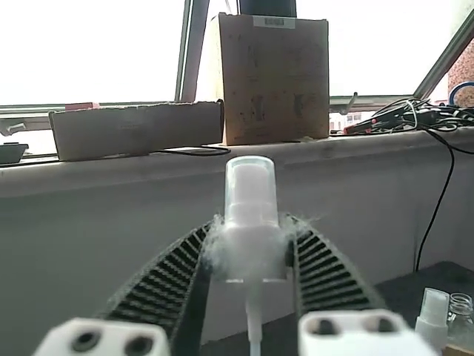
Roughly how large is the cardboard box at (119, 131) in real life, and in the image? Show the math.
Real size ≈ 19.9 cm
Edge pixels: (54, 137), (222, 123)
Size in the image = √((222 − 54)² + (137 − 123)²) = 169 px
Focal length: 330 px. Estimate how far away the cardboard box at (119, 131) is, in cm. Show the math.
Distance = focal length × real size / size in the image = 330 × 19.9 / 169 = 38.9 cm
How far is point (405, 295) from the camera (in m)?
0.590
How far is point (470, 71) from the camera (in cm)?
105.0
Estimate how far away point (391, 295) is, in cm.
59.4
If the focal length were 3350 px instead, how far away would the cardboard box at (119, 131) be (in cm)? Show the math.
Distance = focal length × real size / size in the image = 3350 × 19.9 / 169 = 394.5 cm
